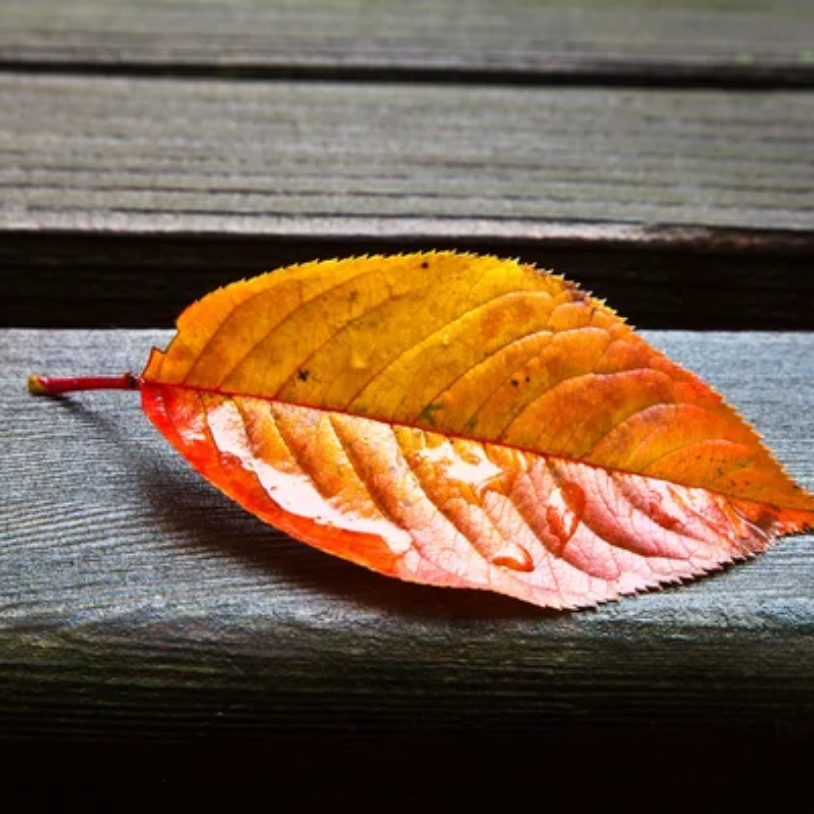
Work out how far the orange part of leaf is from the camera's viewpoint. Measure in cm.
Answer:
18 centimetres
Work out how far the leaf stem is from the camera's viewpoint. Measure in cm.
Answer:
19 centimetres
Work out how far the point at <405, 501> is from the camera's viewpoint. Measure in cm.
Answer:
17 centimetres
Work out how far the point at <412, 385> is from the camera's viewpoint. Measure in cm.
Answer:
18 centimetres
Work out how far the point at <86, 552> is from the camera's viewpoint. Measure in cm.
Answer:
18 centimetres
Work out how far the point at <298, 568> is from the camera's viewpoint. Measure in cm.
Answer:
17 centimetres
The leaf stem at <80, 383> to the orange part of leaf at <464, 430>, how far? Measure in cm.
Answer:
5 centimetres
